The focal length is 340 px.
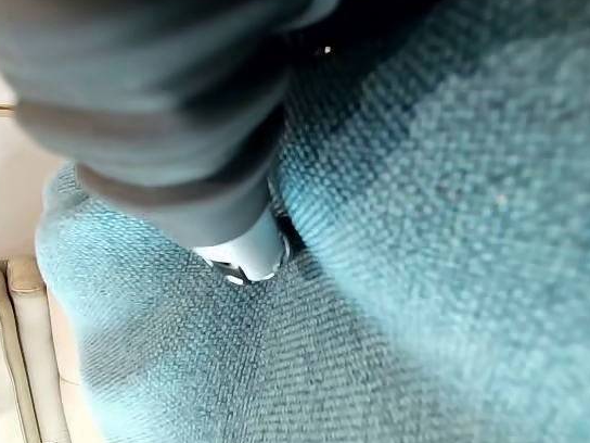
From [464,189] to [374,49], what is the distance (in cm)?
3.8

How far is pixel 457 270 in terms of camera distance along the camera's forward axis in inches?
2.85

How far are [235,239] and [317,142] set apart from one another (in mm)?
32

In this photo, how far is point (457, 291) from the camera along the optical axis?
0.074 metres

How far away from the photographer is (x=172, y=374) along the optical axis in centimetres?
11.3

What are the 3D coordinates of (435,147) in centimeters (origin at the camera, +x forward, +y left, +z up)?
(6.9, -2.8, 1.5)

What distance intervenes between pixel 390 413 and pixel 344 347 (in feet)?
0.067

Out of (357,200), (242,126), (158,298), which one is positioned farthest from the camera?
(158,298)

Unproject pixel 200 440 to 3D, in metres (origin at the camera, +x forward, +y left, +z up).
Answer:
(0.111, 0.031, -0.072)

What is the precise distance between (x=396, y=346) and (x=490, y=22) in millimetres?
76

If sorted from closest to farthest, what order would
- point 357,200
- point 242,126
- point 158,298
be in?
point 242,126 → point 357,200 → point 158,298

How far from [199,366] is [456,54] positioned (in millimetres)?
110

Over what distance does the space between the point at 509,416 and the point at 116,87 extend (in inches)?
3.81

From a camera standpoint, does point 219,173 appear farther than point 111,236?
No

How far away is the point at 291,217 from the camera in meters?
0.101

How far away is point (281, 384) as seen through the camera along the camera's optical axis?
108 millimetres

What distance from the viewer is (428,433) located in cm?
8.8

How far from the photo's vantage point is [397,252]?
0.080 m

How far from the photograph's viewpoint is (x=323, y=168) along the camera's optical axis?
3.44 inches

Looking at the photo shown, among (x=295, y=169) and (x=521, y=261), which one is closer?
(x=521, y=261)

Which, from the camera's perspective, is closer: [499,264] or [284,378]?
[499,264]

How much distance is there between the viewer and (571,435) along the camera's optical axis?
6.6cm

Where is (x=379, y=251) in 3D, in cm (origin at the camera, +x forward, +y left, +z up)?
(8.3, -2.0, -0.7)
